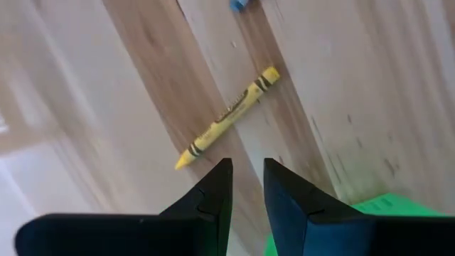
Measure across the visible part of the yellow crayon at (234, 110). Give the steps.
Real span: about 9.4 cm
Edges: (176, 168), (276, 70)
Span in the image = sqrt((276 - 176)^2 + (168 - 70)^2) = 140 px
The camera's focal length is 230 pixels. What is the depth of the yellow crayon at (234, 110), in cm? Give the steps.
Depth = focal length * real span / span in the image = 230 * 9.4 / 140 = 15.4 cm
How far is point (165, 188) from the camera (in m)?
0.17
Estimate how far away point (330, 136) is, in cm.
14.7
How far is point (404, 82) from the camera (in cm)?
13.5
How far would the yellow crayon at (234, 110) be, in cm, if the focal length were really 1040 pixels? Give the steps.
Depth = focal length * real span / span in the image = 1040 * 9.4 / 140 = 69.8 cm
